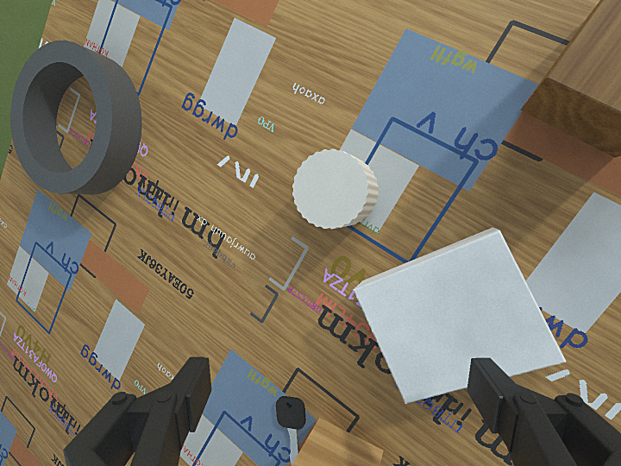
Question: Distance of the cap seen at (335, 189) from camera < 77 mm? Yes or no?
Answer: No

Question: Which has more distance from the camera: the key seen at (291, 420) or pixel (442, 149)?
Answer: key seen at (291, 420)

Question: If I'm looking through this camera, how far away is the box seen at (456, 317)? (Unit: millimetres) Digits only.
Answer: 160

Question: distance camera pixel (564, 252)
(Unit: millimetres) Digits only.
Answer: 164

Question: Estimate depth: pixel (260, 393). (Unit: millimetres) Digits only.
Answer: 229

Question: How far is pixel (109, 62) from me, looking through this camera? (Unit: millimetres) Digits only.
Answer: 242

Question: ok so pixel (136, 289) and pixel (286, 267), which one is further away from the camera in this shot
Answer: pixel (136, 289)

